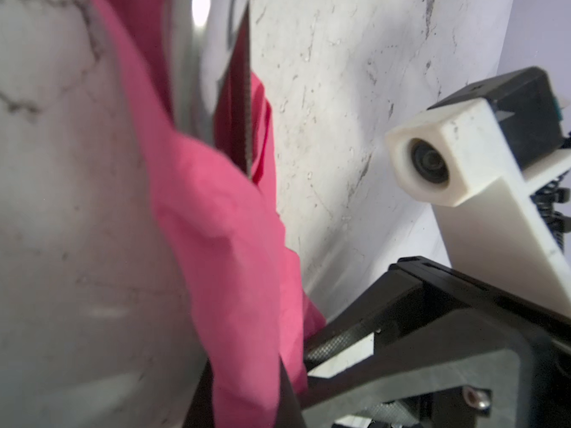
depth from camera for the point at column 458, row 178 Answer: The camera is 108 mm from the point at column 458, row 178.
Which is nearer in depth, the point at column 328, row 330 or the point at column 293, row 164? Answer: I'd say the point at column 293, row 164.
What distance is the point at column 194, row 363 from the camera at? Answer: Close to 90 mm.
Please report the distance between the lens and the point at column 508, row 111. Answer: Roughly 108 mm from the viewpoint.
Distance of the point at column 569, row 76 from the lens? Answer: Depth: 450 mm.
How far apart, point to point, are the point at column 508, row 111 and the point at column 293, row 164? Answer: It comes to 74 mm.
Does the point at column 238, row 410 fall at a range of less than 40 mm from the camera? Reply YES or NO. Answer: NO
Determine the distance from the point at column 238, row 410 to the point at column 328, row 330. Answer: Best guess: 77 mm.
